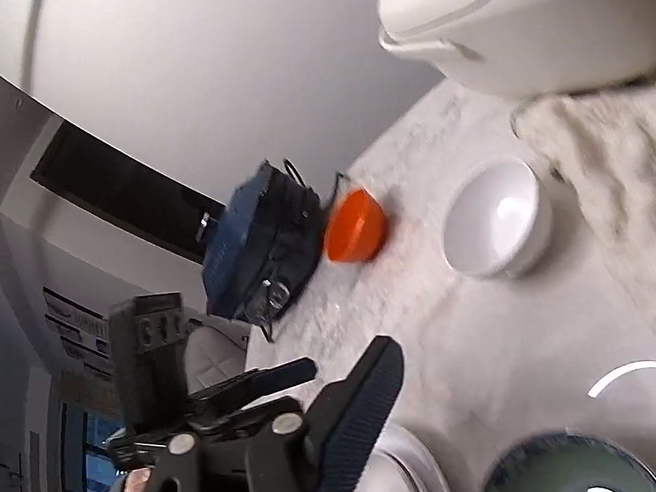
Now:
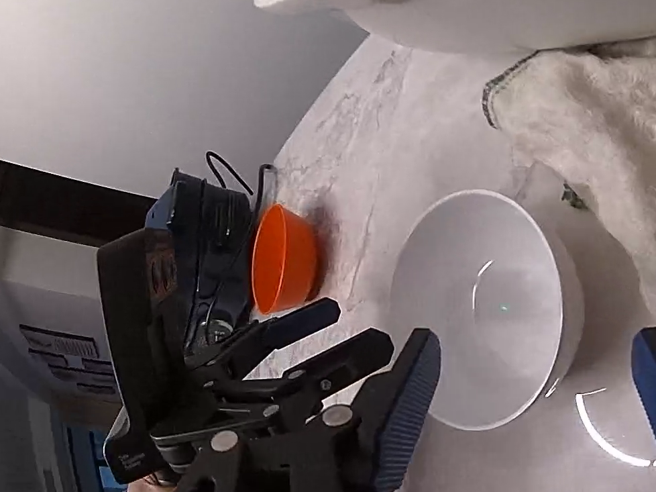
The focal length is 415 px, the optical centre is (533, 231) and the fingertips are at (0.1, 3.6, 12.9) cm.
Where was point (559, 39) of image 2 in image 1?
[554, 85]
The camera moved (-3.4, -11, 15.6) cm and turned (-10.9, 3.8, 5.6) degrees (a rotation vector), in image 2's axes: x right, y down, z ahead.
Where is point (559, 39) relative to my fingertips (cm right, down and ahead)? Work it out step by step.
In image 1: (554, 85)
Lens distortion: significant, but it mostly cancels in the depth
With the camera's turn undone = (554, 85) rotated by (10.9, -3.8, -5.6) degrees = (507, -11)
Shift in x = 507 − 559 = -52 px
Pixels from centre = 507 − 533 = -26 px
Depth = (focal length × move right − pixels from centre × move ahead) / shift = (415 × (-3.4) − (-26) × 15.6) / (-52) = (-1411 − (-405.6)) / (-52) = -1005.4 / (-52) = 19.3 cm
Right of the camera ≈ 1.3 cm
Down from the camera ≈ -9.7 cm
Offset = (right, down, depth) − fingertips = (1.3, -9.7, 19.3) − (0.1, 3.6, 12.9) = (1.2, -13.3, 6.4) cm
Between the fingers? no
